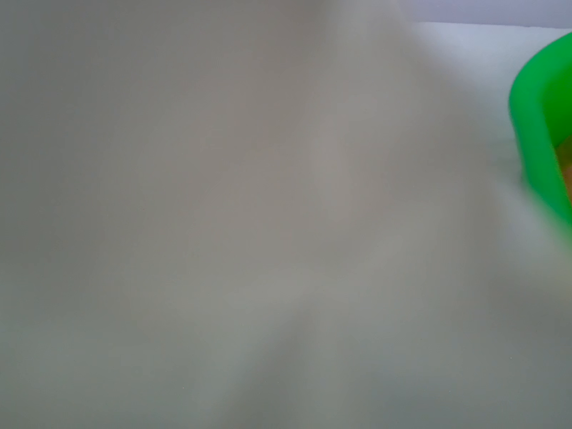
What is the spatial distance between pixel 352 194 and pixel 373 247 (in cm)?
6.3

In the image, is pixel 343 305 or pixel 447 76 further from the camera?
pixel 447 76

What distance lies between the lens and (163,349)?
276mm

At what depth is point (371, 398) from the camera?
198 mm

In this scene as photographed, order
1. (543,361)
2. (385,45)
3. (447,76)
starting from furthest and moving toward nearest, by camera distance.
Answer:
(385,45) > (447,76) > (543,361)

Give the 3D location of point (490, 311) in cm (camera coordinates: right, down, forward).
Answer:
(15.9, 7.1, 19.8)

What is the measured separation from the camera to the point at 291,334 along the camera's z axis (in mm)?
238

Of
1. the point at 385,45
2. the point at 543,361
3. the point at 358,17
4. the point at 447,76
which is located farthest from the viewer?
the point at 358,17

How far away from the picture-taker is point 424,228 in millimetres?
239

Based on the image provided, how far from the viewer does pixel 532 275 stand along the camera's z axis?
0.651ft

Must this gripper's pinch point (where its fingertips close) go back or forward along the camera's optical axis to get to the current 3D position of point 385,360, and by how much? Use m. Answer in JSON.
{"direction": "back", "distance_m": 0.018}

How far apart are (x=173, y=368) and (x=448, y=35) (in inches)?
18.20

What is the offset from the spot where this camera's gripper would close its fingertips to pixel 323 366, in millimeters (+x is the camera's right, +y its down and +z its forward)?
(38, 78, 123)

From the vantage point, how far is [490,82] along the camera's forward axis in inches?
11.19

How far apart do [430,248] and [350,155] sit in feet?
0.444

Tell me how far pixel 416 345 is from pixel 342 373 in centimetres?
6.4

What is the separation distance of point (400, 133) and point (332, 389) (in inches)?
10.43

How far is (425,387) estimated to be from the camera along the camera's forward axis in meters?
0.191

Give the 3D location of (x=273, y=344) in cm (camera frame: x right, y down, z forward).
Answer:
(-1.3, 12.0, 24.0)

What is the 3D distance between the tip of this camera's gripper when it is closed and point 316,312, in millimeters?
153

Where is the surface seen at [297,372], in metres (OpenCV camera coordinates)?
(0.010, 0.134, 0.222)

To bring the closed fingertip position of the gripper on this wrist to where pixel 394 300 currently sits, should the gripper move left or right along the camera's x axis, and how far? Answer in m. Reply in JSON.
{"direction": "right", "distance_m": 0.102}

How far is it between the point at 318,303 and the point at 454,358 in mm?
110

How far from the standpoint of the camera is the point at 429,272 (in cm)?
22.3

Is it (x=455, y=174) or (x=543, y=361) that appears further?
(x=455, y=174)

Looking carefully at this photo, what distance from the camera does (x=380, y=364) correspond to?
0.260ft

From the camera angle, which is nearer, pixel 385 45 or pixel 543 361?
pixel 543 361
